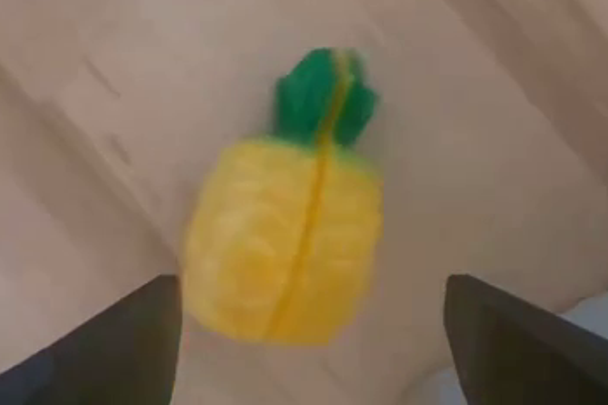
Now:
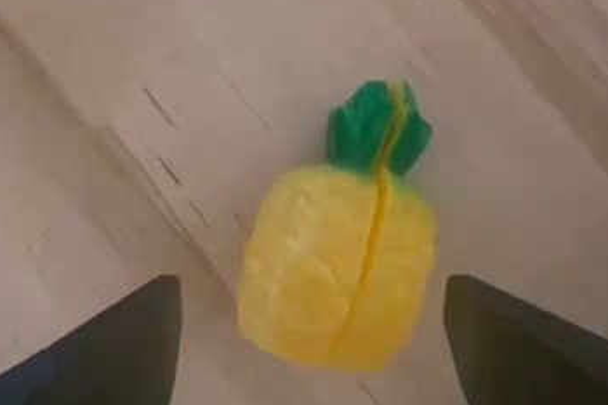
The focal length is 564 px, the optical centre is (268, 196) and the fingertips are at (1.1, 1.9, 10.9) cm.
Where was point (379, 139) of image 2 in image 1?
[321, 111]
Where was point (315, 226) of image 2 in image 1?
[253, 202]
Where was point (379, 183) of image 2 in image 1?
[322, 154]
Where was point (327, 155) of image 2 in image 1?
[270, 126]
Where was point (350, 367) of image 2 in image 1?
[293, 340]
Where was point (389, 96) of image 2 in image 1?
[334, 66]
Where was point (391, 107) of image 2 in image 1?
[335, 78]
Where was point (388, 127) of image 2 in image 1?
[331, 98]
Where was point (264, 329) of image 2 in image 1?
[208, 307]
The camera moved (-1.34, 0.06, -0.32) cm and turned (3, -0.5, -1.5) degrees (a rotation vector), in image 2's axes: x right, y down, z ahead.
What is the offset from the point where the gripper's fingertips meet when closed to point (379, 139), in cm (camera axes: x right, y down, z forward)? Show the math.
Match in image 1: (321, 111)
Lens distortion: small
Without the rotation = (321, 111) rotated by (-3, 0.5, 1.5) degrees = (327, 142)
Shift in x = 327 - 379 = -52 px
Pixels from centre = 327 - 268 = 59 px
Depth = (focal length * move right - pixels from centre * move ahead) / shift = (564 * (-1.34) - 59 * (-0.32)) / (-52) = (-755.76 - (-18.88)) / (-52) = -736.88 / (-52) = 14.2 cm
Right of the camera = (x - centre x) * depth / focal length = (379 - 268) * 14.2 / 564 = 2.8 cm
Down from the camera = (y - centre y) * depth / focal length = (139 - 196) * 14.2 / 564 = -1.4 cm
From the fingertips = (right, down, depth) - fingertips = (2.8, -1.4, 14.2) - (1.1, 1.9, 10.9) = (1.7, -3.3, 3.3) cm
Between the fingers? no
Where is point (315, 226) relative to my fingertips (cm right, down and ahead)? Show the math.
Match in image 1: (253, 202)
Lens distortion: small
Without the rotation = (253, 202) rotated by (-3, 0.5, 1.5) degrees = (257, 231)
Shift in x = 257 - 315 = -58 px
Pixels from centre = 257 - 268 = -11 px
Depth = (focal length * move right - pixels from centre * move ahead) / shift = (564 * (-1.34) - (-11) * (-0.32)) / (-58) = (-755.76 - 3.52) / (-58) = -759.28 / (-58) = 13.1 cm
Right of the camera = (x - centre x) * depth / focal length = (315 - 268) * 13.1 / 564 = 1.1 cm
Down from the camera = (y - centre y) * depth / focal length = (226 - 196) * 13.1 / 564 = 0.7 cm
From the fingertips = (right, down, depth) - fingertips = (1.1, 0.7, 13.1) - (1.1, 1.9, 10.9) = (0.0, -1.2, 2.2) cm
Between the fingers? no
